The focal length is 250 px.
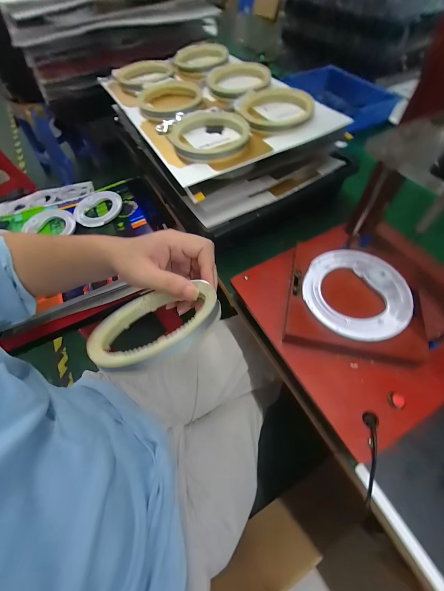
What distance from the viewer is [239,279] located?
15.29 inches

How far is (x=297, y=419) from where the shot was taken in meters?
0.704

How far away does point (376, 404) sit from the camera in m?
0.284

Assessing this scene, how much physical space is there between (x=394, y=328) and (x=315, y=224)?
0.812ft

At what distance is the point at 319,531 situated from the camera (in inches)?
23.71

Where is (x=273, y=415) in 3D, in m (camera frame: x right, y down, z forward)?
(0.154, 0.354, 0.724)

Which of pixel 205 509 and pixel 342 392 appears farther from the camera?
pixel 205 509

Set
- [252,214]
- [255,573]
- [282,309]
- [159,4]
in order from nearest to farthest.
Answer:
[282,309] < [252,214] < [255,573] < [159,4]

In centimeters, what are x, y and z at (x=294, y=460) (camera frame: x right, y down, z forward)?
(20.2, 45.4, 67.6)

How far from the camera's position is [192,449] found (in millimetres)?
414

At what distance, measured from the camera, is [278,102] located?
451 mm

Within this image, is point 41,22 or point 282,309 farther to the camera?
point 41,22

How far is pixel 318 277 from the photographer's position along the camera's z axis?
13.44 inches

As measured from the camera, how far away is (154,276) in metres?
0.263

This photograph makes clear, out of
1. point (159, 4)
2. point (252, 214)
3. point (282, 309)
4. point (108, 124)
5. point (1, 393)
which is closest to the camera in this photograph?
point (1, 393)

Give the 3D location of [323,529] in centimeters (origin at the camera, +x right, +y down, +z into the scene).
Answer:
(25.0, 57.6, 60.1)

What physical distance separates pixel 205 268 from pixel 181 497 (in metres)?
0.353

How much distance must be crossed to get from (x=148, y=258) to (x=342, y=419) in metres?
0.285

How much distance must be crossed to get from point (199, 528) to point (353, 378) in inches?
12.35

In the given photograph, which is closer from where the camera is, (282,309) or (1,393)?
(1,393)

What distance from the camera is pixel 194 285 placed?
0.260m

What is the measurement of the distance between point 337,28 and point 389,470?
3.538ft

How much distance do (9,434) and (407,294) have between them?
1.529 ft
